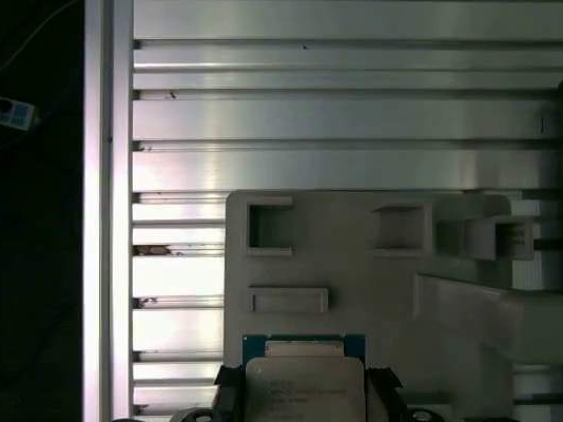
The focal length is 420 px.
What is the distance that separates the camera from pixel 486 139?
32.9 centimetres

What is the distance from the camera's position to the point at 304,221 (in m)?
0.312

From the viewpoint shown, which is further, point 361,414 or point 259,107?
point 259,107

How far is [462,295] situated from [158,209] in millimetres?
218

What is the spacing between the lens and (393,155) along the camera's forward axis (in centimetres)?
32.4

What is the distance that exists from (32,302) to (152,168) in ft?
3.288

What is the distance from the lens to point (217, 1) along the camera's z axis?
0.329m

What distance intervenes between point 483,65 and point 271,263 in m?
0.228

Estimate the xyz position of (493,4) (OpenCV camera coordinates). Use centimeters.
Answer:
(17.0, -16.4, 33.5)

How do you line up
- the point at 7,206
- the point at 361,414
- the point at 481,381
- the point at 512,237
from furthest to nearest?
the point at 7,206 → the point at 481,381 → the point at 512,237 → the point at 361,414

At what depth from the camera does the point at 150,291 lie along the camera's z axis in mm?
311

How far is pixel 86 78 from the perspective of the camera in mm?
320

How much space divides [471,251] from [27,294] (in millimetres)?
1156

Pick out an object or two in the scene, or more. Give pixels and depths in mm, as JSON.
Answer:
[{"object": "grey fixture plate", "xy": [386, 284], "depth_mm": 311}, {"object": "cpu", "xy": [296, 407], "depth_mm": 140}]

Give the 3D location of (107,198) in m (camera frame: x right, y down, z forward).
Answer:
(-0.133, -0.009, 0.317)

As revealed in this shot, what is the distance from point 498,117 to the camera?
0.329 meters

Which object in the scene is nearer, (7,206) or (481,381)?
(481,381)

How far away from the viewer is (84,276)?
1.015 feet
